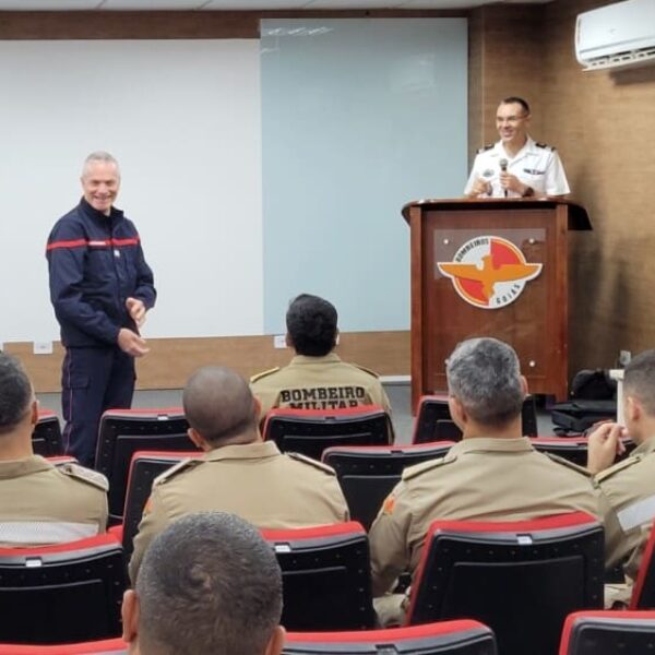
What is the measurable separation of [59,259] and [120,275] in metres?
0.31

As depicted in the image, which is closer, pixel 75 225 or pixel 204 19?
pixel 75 225

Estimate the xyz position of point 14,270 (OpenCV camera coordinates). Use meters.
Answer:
(-2.22, -0.41, 9.25)

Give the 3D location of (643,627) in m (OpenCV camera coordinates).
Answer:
(0.49, 0.46, 2.02)

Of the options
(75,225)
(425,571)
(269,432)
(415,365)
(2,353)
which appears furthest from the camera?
(415,365)

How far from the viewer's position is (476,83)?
9.48 metres

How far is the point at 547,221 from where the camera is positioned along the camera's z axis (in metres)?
7.80

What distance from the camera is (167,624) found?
1.34 m

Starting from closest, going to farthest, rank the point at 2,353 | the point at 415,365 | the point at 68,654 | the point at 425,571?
the point at 68,654 → the point at 425,571 → the point at 2,353 → the point at 415,365

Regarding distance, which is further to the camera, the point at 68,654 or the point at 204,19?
the point at 204,19

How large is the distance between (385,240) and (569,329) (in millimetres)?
1495

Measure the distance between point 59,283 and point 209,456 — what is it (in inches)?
122

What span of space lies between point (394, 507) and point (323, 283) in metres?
6.62

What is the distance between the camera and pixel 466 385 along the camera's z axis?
3213 mm

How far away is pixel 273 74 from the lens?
30.8 ft

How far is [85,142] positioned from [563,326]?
365cm

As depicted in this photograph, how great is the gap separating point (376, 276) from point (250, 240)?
3.17ft

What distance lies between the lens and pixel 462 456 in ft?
10.1

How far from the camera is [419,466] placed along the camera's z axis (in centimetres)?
307

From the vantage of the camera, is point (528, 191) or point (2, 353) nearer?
point (2, 353)

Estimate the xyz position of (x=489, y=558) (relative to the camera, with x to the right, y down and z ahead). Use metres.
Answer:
(0.33, 0.47, 2.65)

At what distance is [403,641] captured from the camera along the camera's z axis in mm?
1897

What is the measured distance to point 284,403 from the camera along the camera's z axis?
4762 millimetres
